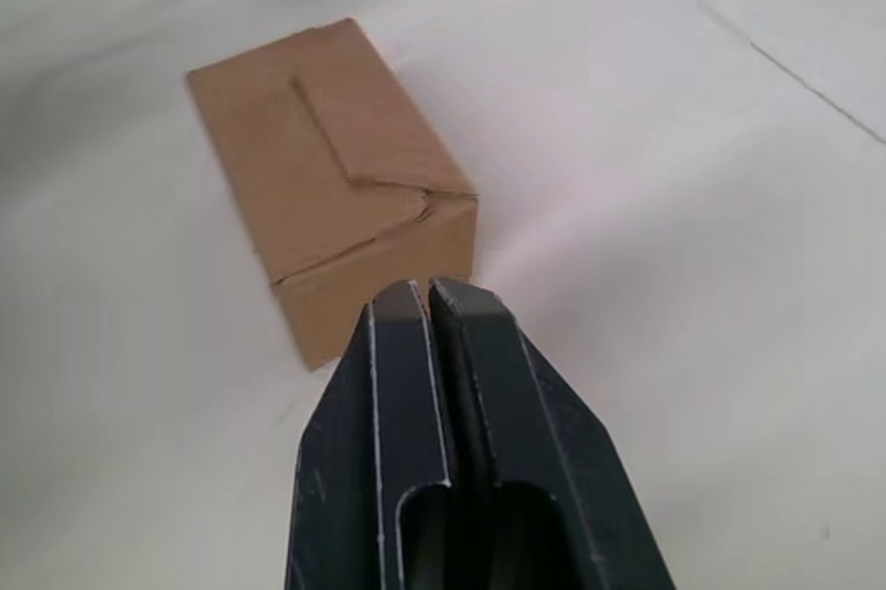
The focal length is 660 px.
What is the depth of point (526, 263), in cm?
25.7
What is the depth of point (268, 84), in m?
0.242
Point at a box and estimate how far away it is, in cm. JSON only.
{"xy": [354, 200], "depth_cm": 20.7}
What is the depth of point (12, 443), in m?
0.242
